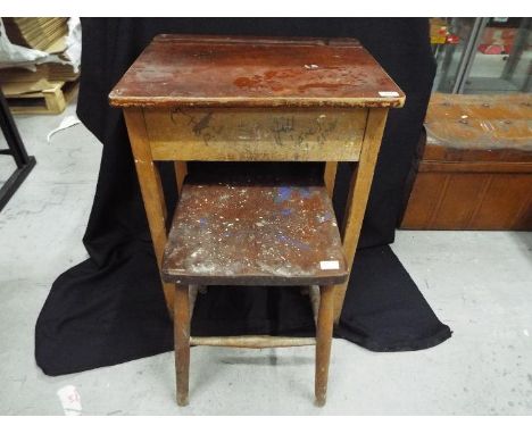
**Determine the distance from the spot at pixel (530, 361) to the hinged desk lid at (255, 73).
A: 1.14 metres
B: 1.87 metres
C: 0.70 metres**
A

**Find the distance between the desk leg at (359, 194) and the spot at pixel (271, 198).
A: 0.22 metres
B: 0.47 metres
C: 0.04 metres
D: 0.10 metres**
A

**is the camera less than 0.6 metres away from the hinged desk lid at (255, 73)
A: Yes
B: No**
B

**does the spot at pixel (92, 277) sit closer to the lens than the desk leg at (359, 194) does
A: No
B: Yes**
A

